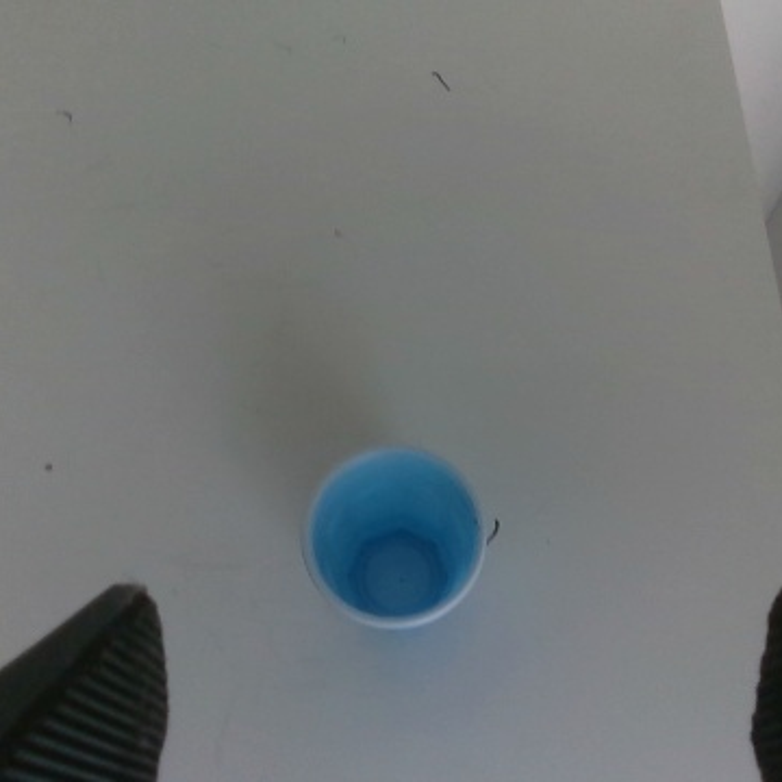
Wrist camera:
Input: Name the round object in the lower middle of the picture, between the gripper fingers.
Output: It is a cup seen from above.
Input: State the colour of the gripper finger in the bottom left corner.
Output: The gripper finger is black.
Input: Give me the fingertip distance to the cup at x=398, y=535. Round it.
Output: Around 13 inches
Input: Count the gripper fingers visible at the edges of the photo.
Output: There are two gripper fingers visible.
